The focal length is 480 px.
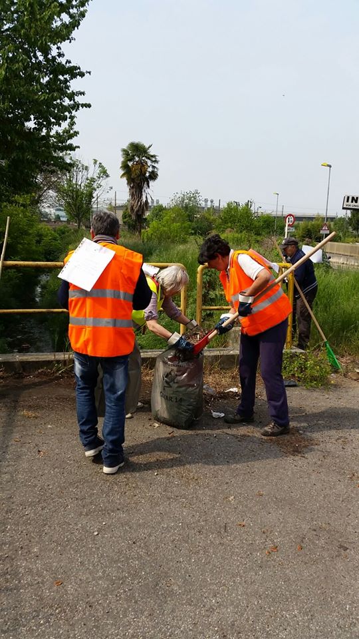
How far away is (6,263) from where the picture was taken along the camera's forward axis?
15.5 ft

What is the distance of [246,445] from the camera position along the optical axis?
3711 mm

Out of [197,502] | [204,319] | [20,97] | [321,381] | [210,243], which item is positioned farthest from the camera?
[20,97]

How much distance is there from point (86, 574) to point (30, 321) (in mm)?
15421

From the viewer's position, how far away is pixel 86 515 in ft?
8.87

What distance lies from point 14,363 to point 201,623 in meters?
3.55

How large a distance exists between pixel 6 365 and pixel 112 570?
3113 millimetres

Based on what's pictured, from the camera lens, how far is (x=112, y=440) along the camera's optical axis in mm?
3066

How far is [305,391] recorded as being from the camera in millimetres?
5176

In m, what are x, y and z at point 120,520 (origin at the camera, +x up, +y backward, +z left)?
(-1.11, -2.68, 0.33)

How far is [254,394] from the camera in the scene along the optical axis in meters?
4.13

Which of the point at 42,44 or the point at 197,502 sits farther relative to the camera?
the point at 42,44

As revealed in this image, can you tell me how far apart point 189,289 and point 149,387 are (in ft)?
13.5

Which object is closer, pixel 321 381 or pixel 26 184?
pixel 321 381

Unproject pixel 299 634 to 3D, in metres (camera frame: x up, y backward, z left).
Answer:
(-1.29, -1.99, -0.49)

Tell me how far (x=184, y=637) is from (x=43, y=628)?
57 cm

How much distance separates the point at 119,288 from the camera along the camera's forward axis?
298cm

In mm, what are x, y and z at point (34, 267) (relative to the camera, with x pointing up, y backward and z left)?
(523, -4918, 1475)

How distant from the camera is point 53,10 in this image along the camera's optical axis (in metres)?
9.29

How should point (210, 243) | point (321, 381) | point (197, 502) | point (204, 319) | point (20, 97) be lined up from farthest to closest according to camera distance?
point (20, 97) > point (204, 319) > point (321, 381) > point (210, 243) > point (197, 502)

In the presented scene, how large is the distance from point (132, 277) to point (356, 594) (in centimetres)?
204

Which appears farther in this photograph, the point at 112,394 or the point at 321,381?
the point at 321,381

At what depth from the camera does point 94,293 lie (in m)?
2.96
